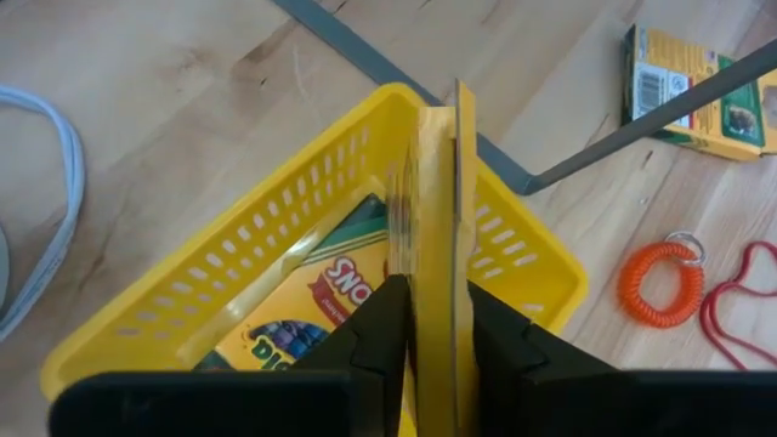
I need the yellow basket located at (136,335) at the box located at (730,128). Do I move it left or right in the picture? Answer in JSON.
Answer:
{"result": "right"}
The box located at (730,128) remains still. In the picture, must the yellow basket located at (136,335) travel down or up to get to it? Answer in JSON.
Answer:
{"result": "up"}
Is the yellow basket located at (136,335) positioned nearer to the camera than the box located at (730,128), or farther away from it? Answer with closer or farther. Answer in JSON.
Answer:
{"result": "closer"}
